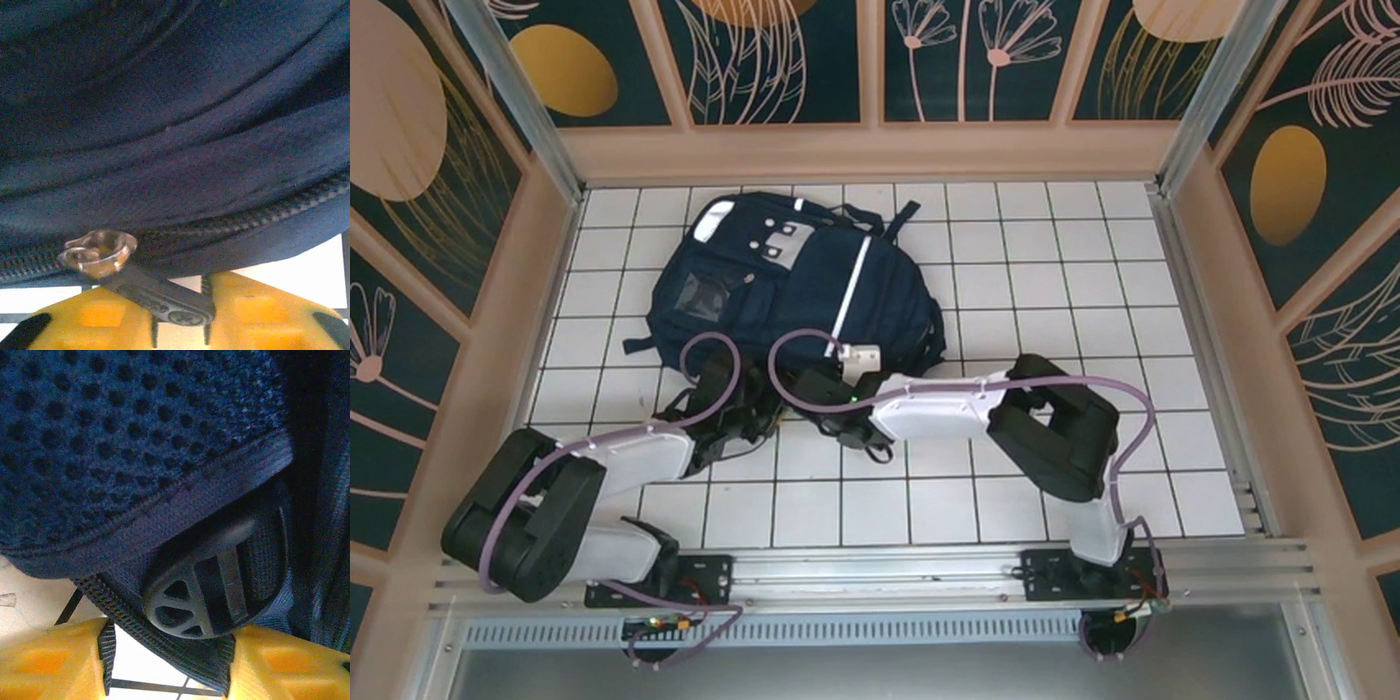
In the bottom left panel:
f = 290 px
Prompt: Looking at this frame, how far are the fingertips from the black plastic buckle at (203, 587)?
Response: 3.3 centimetres

